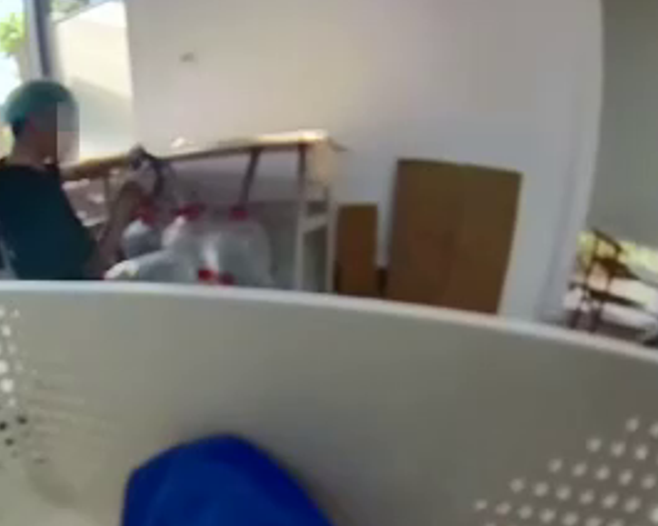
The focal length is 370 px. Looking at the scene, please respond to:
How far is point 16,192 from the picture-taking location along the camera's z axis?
850mm

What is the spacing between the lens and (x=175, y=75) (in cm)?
195.5

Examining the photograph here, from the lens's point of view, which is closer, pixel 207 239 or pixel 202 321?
pixel 202 321

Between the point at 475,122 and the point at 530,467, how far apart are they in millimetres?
2012

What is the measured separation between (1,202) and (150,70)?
143.4 cm

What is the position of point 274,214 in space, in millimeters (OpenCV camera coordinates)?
(-245, -228, 1782)

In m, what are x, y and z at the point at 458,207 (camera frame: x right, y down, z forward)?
(0.625, -0.284, 1.937)

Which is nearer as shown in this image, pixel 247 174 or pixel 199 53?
pixel 247 174

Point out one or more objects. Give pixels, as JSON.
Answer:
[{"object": "basket wall", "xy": [614, 477]}]

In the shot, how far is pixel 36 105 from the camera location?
85.6cm

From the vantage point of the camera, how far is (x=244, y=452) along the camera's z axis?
0.397ft

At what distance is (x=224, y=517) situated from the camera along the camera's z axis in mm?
86

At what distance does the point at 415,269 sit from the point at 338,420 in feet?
6.427

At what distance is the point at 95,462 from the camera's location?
0.470 feet

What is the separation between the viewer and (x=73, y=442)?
143 mm

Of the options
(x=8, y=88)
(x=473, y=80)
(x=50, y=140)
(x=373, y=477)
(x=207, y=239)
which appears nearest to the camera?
(x=373, y=477)

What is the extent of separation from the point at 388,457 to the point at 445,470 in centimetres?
2.1

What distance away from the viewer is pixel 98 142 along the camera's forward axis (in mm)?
2413
